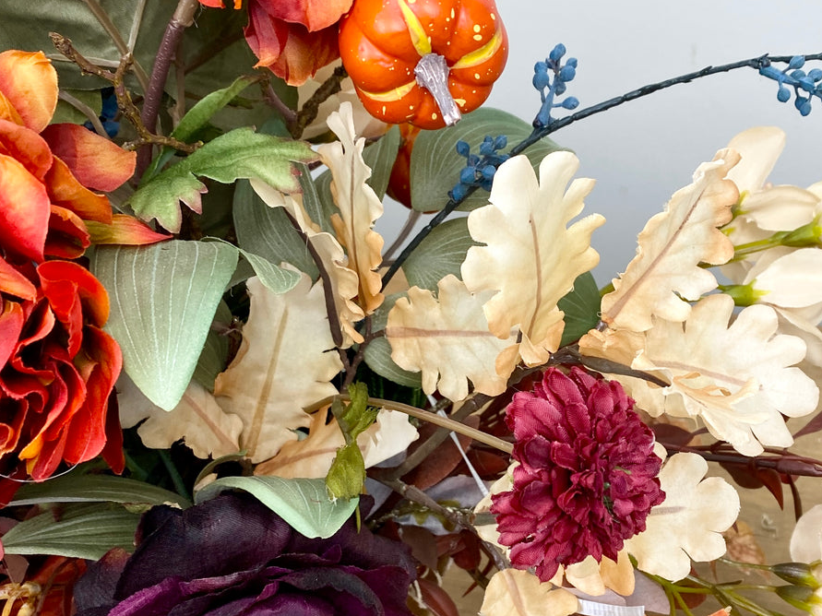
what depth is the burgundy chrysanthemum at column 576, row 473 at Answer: 332 mm
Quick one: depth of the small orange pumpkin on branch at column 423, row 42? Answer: 324 mm
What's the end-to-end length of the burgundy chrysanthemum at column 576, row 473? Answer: 48 mm
